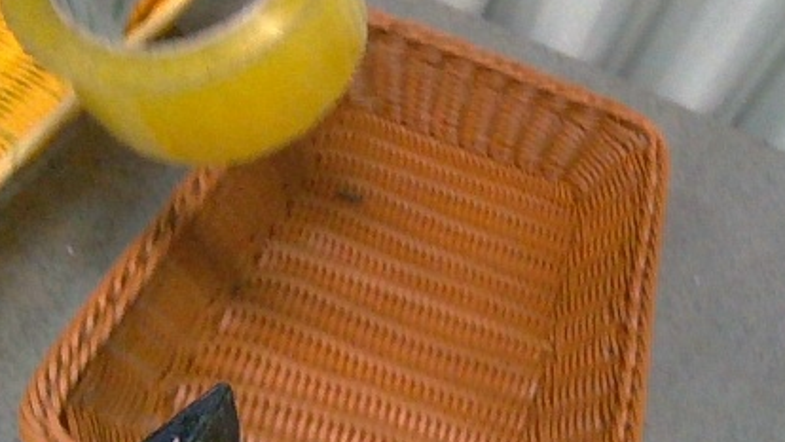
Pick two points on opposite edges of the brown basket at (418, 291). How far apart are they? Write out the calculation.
Physical size ≈ 23.7 cm
Edge pixels: (154, 222), (642, 415)
Size in the image = √((642 - 154)² + (415 - 222)²) = 525 px
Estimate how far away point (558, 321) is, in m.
0.43
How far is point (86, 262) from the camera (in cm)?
38.4
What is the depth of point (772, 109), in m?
0.68
